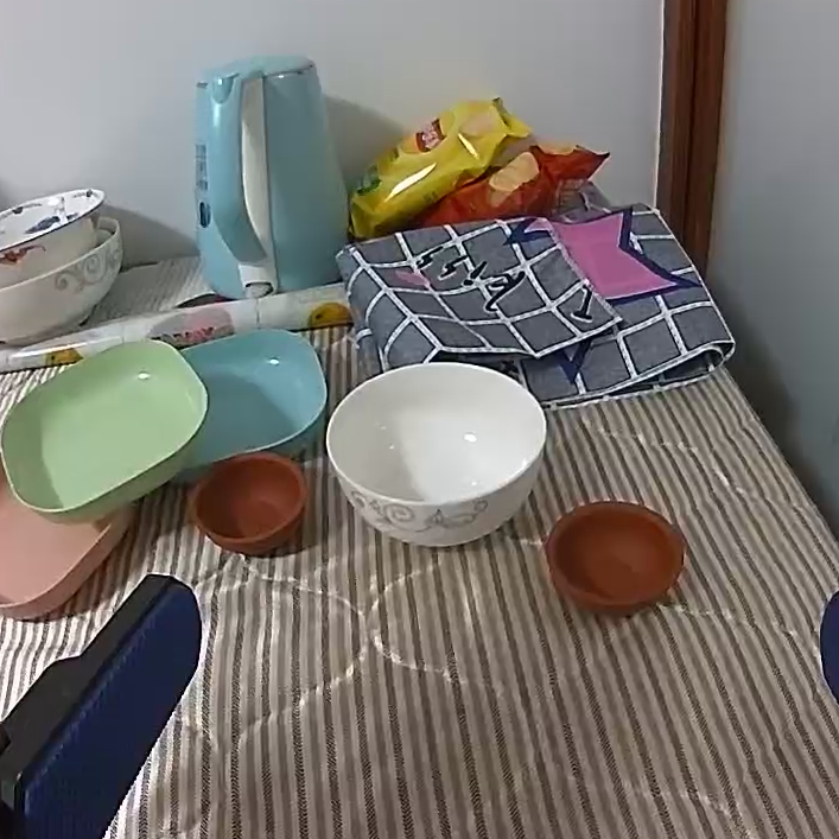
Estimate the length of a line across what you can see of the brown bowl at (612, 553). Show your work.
Physical size ≈ 7.1 cm
Opposite edges: (554, 527), (672, 585)
Size in the image = sqrt((672 - 554)^2 + (585 - 527)^2) = 131 px
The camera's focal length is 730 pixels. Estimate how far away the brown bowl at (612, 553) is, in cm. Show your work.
Distance = focal length * physical size / size in the image = 730 * 7.1 / 131 = 39.6 cm
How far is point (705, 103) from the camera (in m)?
0.72
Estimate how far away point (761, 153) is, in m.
0.65
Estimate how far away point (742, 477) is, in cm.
45.4
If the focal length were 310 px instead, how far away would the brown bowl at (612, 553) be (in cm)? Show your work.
Distance = focal length * physical size / size in the image = 310 * 7.1 / 131 = 16.8 cm
